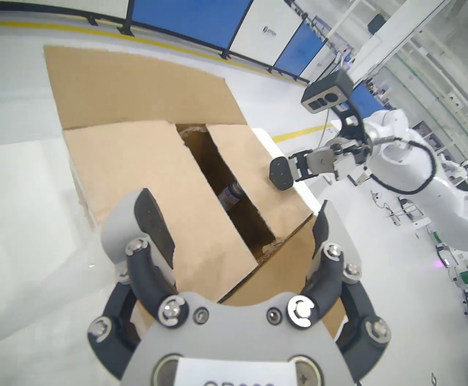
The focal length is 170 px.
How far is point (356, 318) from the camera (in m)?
0.067
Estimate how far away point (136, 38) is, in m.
1.653
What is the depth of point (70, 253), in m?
0.244
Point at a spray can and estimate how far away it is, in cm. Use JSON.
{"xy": [233, 193], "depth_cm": 34.1}
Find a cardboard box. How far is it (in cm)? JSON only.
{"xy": [161, 126], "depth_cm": 23.8}
